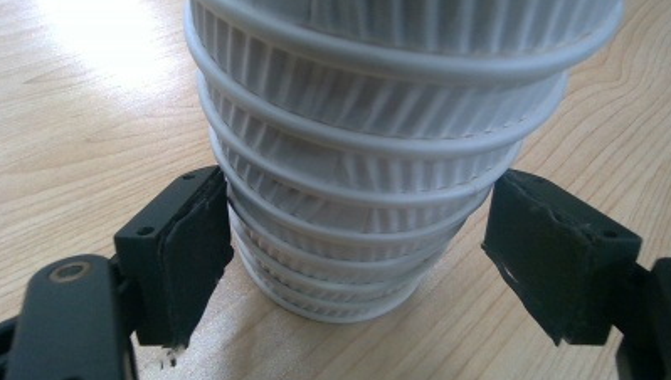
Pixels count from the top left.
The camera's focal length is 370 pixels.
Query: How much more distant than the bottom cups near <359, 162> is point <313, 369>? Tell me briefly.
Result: Around 61 mm deeper.
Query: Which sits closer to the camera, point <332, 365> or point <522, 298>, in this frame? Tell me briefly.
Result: Point <522, 298> is closer to the camera.
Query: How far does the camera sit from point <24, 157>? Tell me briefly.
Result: Roughly 154 mm.
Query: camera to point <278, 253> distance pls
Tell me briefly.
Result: It's roughly 89 mm from the lens.
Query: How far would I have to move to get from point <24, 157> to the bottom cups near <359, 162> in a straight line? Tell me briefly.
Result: Roughly 168 mm.
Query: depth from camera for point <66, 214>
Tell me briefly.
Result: Around 140 mm.
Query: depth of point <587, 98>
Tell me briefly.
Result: Close to 221 mm.
